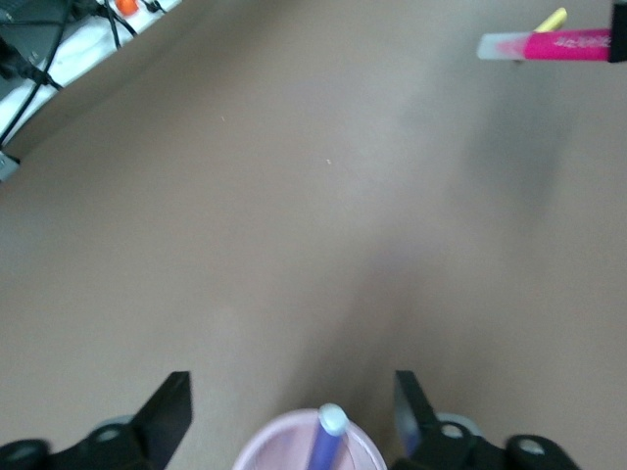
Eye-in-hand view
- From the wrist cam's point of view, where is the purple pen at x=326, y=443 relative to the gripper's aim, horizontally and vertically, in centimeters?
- 1.6 centimeters right, 4.8 centimeters down
